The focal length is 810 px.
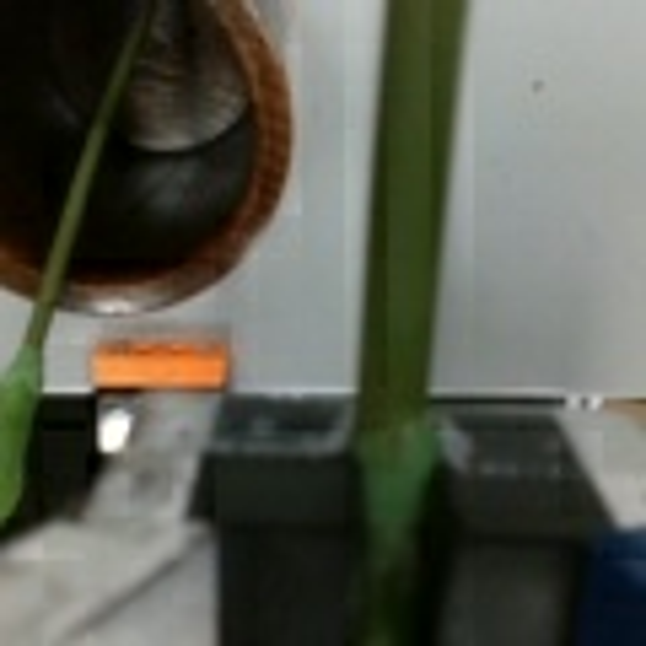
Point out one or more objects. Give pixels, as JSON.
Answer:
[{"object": "thicker stem", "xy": [406, 244]}]

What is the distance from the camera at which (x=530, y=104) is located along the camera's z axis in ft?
1.09

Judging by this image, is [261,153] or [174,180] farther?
[174,180]

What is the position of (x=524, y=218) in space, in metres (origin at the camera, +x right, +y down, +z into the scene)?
(0.076, -0.057, 0.356)

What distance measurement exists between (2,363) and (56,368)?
2.3cm

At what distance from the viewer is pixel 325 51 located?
0.32 m

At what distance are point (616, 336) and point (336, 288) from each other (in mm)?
135

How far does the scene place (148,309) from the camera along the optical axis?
7.86 inches

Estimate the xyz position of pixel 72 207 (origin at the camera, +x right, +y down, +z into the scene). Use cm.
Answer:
(-6.7, -3.4, 19.9)

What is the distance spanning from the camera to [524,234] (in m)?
0.36

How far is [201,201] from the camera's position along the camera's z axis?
0.799 ft

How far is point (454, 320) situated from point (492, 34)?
124mm

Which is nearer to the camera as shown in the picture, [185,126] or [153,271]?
[153,271]

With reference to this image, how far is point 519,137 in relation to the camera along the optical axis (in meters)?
0.34

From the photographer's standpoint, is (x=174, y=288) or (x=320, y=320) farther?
(x=320, y=320)

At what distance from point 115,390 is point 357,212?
0.437 feet

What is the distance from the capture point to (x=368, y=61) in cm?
32.1

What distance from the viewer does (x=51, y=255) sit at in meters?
0.19
